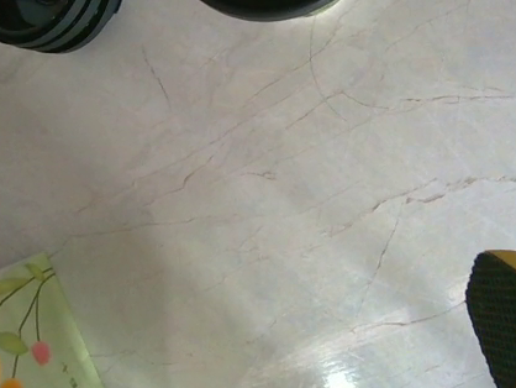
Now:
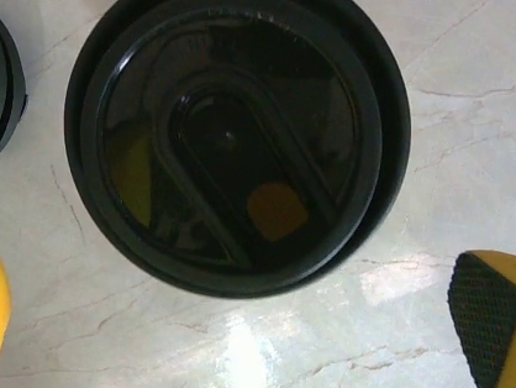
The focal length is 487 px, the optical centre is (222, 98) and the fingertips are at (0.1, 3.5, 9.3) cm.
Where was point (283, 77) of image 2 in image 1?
out of view
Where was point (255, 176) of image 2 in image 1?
out of view
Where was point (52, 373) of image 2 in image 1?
[147, 227]
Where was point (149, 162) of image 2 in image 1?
out of view
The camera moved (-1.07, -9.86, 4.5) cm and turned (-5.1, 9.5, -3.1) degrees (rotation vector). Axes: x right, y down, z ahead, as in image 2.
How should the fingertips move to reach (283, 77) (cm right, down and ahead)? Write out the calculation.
In image 1: out of view, so can't triangulate
Depth ~ 11.0 cm
Right of the camera = (x - centre x) * depth / focal length = (283 - 222) * 11.0 / 487 = 1.4 cm
Down from the camera = (y - centre y) * depth / focal length = (77 - 98) * 11.0 / 487 = -0.5 cm
From the fingertips = (right, down, depth) - fingertips = (1.4, -0.5, 11.0) - (0.1, 3.5, 9.3) = (1.3, -4.0, 1.7) cm
Between the fingers? no
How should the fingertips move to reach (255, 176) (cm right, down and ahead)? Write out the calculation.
In image 1: out of view, so can't triangulate
Depth ~ 11.5 cm
Right of the camera = (x - centre x) * depth / focal length = (255 - 222) * 11.5 / 487 = 0.8 cm
Down from the camera = (y - centre y) * depth / focal length = (176 - 98) * 11.5 / 487 = 1.8 cm
From the fingertips = (right, down, depth) - fingertips = (0.8, 1.8, 11.5) - (0.1, 3.5, 9.3) = (0.7, -1.7, 2.2) cm
Between the fingers? no
